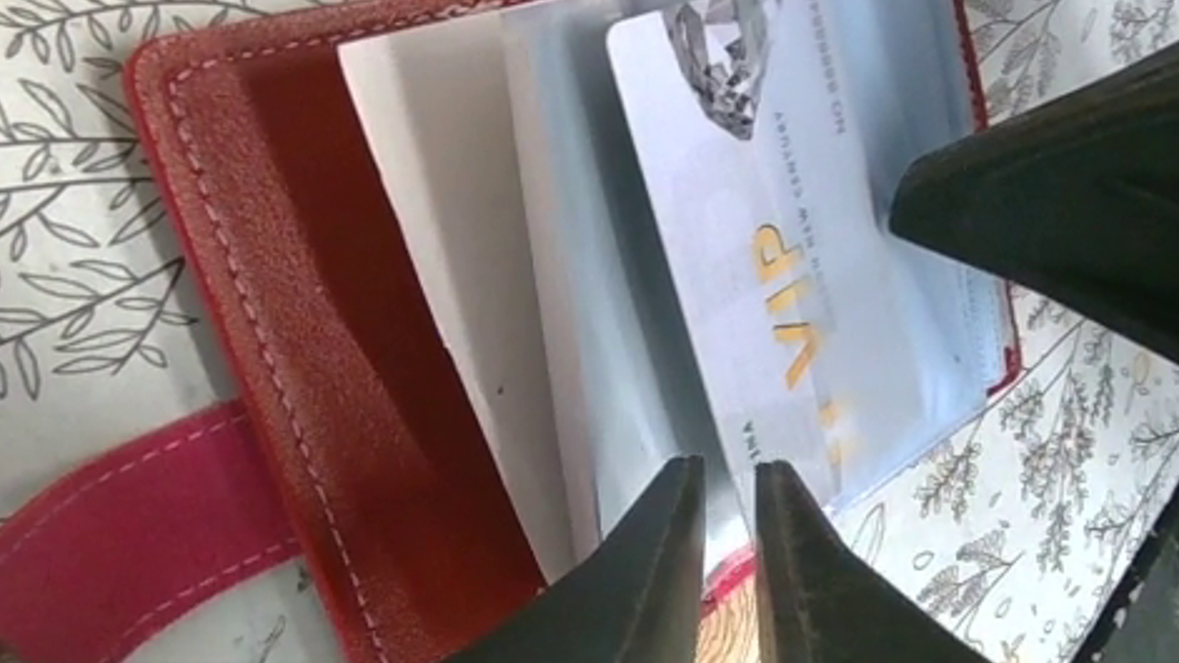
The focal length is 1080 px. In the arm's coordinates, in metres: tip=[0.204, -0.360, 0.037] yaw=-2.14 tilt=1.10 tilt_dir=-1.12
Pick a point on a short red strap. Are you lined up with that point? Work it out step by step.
Short red strap: at (153, 529)
Where the gripper would land if lowered straight down: (600, 458)
Gap right in the image ≈ -0.065 m
Gap up in the image ≈ -0.002 m
Image right, in the arm's axes = (cos(yaw), sin(yaw)) = (cos(-2.14), sin(-2.14)) = (-0.539, -0.842)
Image up, in the arm's axes = (-sin(yaw), cos(yaw)) = (0.842, -0.539)
Move = gap right × image right + gap up × image up = -0.065 × (-0.539, -0.842) + (-0.002) × (0.842, -0.539) = (0.033, 0.056) m
Goal = tip + move = (0.204, -0.360) + (0.033, 0.056) = (0.237, -0.304) m
Distance to move = √(0.033² + 0.056²) = 0.065 m
Lined up (within 0.02 m)? 0.065 ≥ 0.02, so no
